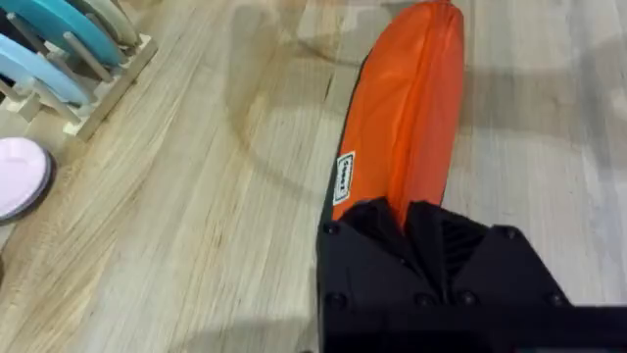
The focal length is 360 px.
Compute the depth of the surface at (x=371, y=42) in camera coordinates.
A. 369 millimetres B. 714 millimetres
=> A
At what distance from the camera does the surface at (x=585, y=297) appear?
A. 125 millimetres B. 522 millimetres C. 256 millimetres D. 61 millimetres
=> C
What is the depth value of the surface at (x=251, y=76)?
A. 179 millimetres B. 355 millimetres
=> B
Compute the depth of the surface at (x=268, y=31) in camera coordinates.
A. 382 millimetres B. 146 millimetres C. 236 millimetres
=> A
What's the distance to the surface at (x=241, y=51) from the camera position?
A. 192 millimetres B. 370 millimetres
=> B
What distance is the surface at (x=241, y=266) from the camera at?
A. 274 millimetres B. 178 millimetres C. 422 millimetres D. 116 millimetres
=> A
